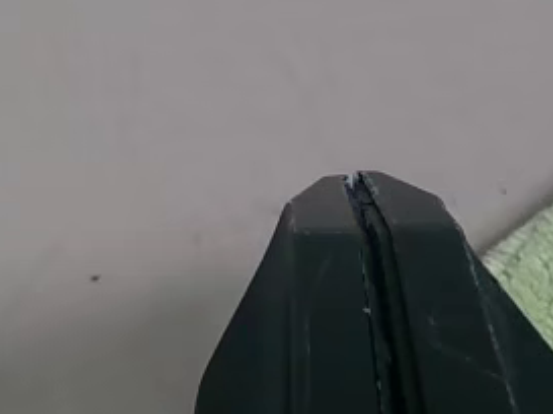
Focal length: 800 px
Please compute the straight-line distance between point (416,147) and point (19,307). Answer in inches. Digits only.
3.7
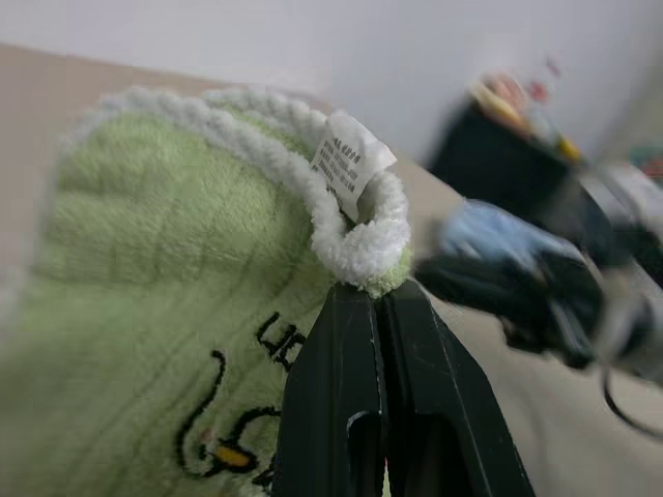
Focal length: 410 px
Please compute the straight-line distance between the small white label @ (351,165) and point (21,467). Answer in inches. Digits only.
4.7
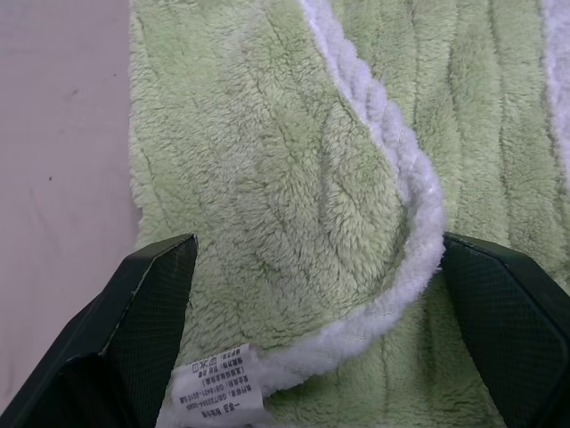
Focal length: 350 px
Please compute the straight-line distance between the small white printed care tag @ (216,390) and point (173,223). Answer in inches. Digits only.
2.0
